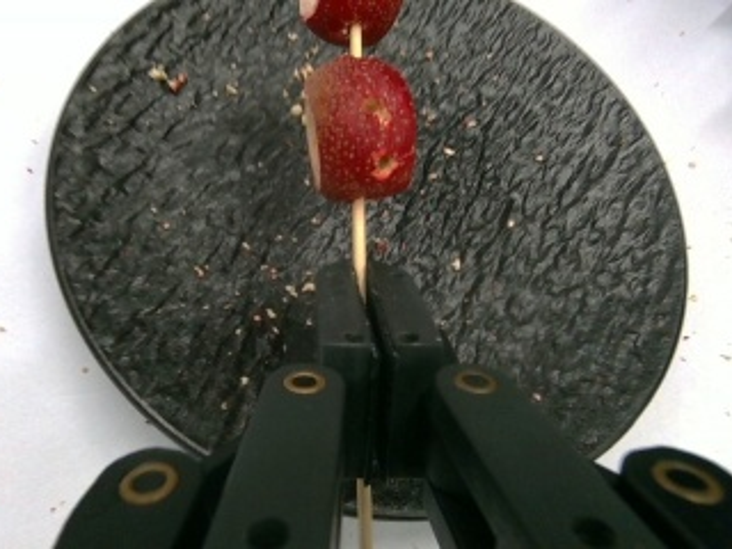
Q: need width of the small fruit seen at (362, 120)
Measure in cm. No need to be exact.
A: 2 centimetres
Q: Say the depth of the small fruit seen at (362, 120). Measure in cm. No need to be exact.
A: 9 centimetres
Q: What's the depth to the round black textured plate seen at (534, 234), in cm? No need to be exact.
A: 17 centimetres
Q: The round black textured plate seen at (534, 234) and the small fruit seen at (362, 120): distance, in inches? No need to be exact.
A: 4 inches
